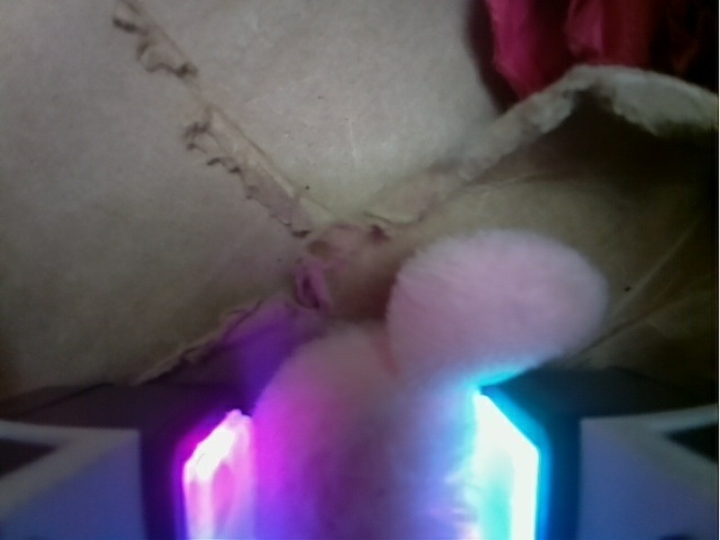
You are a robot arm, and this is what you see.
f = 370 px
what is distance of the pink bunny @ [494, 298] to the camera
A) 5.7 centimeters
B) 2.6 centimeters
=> A
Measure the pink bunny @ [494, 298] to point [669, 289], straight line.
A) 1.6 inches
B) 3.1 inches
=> A
